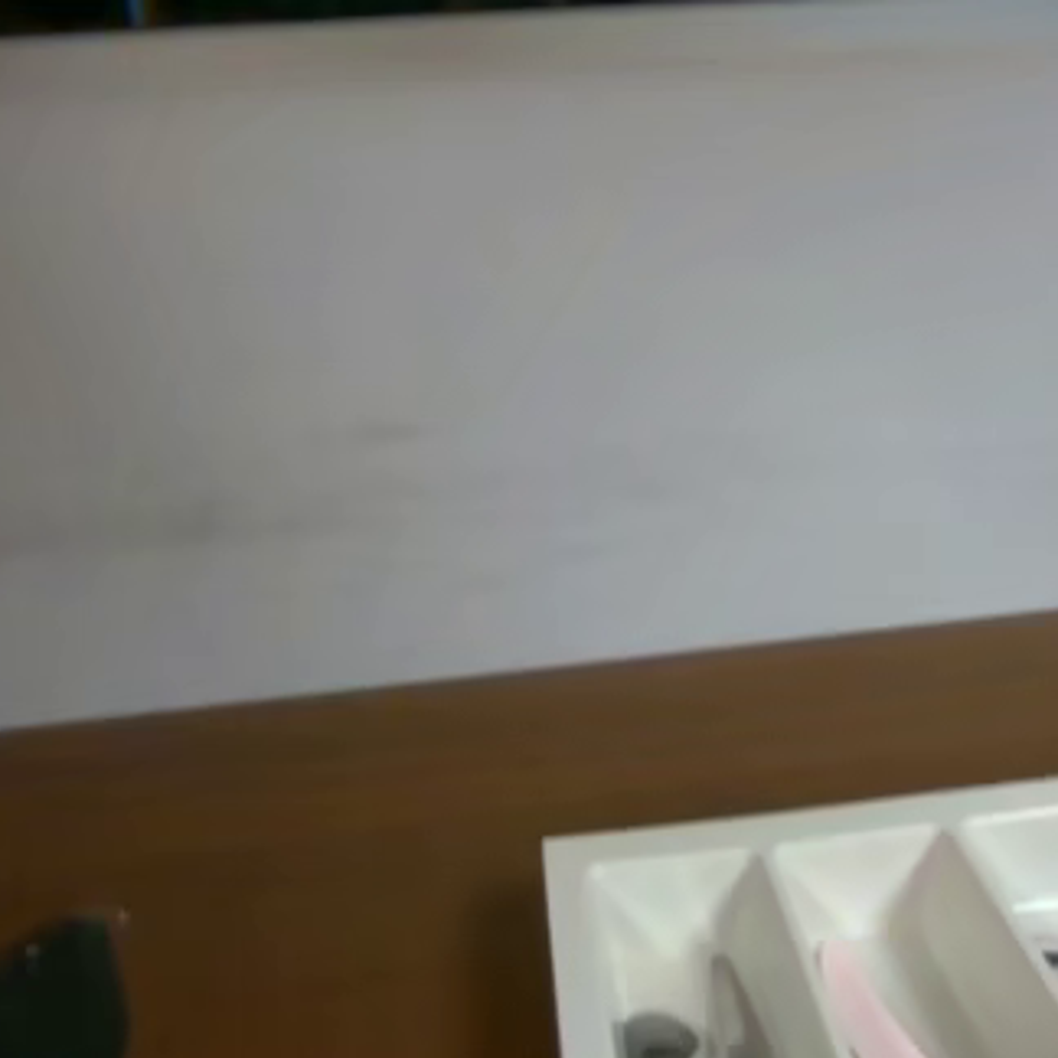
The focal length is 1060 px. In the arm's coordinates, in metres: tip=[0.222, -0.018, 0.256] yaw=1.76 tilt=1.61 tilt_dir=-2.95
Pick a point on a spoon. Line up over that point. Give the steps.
Spoon: pixel (661, 1040)
Spot straight below the gripper: below the picture
Offset right in the picture: about 0.001 m
Offset up in the picture: about 0.228 m
Picture right, in the arm's axes = (cos(yaw), sin(yaw)) = (cos(1.76), sin(1.76)) = (-0.188, 0.982)
Picture up, in the arm's axes = (-sin(yaw), cos(yaw)) = (-0.982, -0.188)
Move = offset right * picture right + offset up * picture up = 0.001 * (-0.188, 0.982) + 0.228 * (-0.982, -0.188) = (-0.224, -0.042) m
Goal = tip + move = (0.222, -0.018) + (-0.224, -0.042) = (-0.002, -0.060) m
Length of the move = sqrt((-0.224)^2 + (-0.042)^2) = 0.228 m
Lined up already (within 0.02 m)? 0.228 >= 0.02, so no
